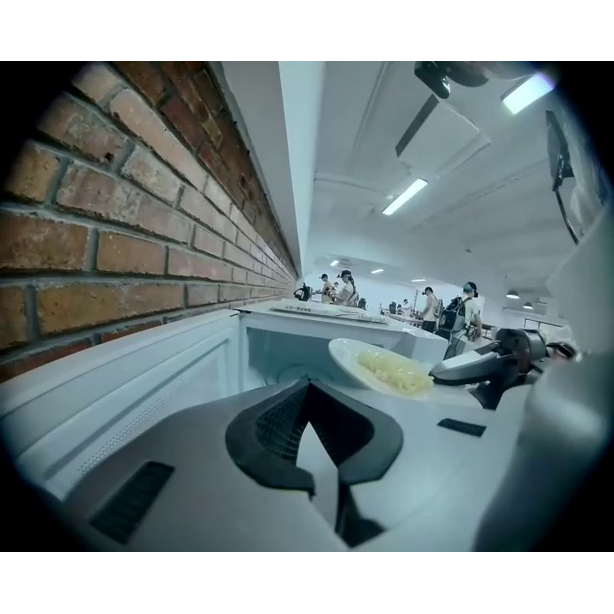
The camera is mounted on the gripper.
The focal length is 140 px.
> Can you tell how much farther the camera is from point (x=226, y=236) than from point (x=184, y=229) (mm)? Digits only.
151
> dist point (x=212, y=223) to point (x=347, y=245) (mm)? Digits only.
3513
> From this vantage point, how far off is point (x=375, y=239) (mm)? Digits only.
3186
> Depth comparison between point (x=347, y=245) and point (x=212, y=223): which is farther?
point (x=347, y=245)
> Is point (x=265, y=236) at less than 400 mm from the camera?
No.
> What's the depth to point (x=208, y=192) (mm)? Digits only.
229
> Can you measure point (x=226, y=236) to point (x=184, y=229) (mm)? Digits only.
160
